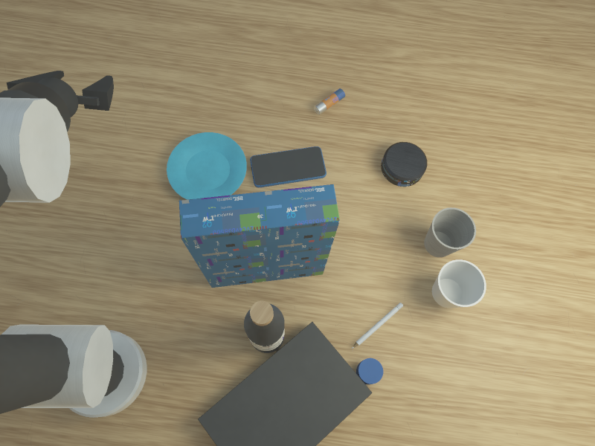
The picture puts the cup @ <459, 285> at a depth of 868 mm.
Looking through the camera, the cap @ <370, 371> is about 790 mm away.
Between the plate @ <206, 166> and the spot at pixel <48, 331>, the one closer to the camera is the spot at pixel <48, 331>.
